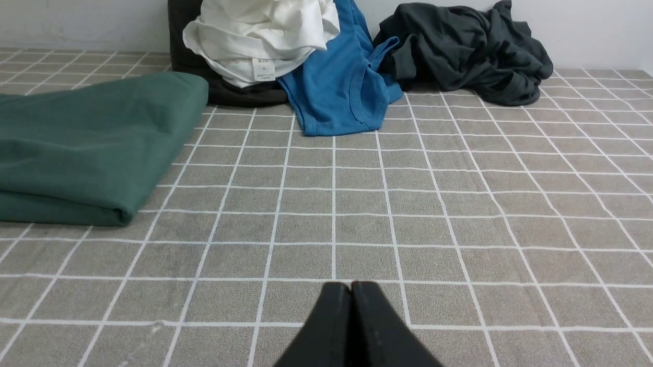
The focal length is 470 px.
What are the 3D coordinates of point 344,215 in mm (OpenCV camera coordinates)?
(15, 28, 403)

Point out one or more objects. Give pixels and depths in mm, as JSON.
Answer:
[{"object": "dark grey garment", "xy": [466, 46], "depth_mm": 637}, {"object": "checked tablecloth", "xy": [462, 216], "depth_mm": 416}, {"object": "blue shirt", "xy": [338, 85], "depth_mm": 575}]

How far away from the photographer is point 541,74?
2.183 feet

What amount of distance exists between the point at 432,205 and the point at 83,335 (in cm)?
28.8

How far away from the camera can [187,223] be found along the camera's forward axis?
1.250 feet

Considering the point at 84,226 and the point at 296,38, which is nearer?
the point at 84,226

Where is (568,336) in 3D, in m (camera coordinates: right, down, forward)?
(0.155, 0.099, 0.302)

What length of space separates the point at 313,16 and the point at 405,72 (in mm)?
142

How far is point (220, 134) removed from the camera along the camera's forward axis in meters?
0.519

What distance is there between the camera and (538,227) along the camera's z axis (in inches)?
15.99

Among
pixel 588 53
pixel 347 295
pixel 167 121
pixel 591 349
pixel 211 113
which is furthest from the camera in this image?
pixel 588 53

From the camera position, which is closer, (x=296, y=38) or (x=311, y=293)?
(x=311, y=293)

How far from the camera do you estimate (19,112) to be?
50.0cm

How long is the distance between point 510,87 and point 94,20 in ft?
2.019

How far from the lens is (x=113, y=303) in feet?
1.006

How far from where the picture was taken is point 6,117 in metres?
0.500

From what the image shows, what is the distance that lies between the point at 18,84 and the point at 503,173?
60.9 centimetres

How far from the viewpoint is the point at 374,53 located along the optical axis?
0.652 metres
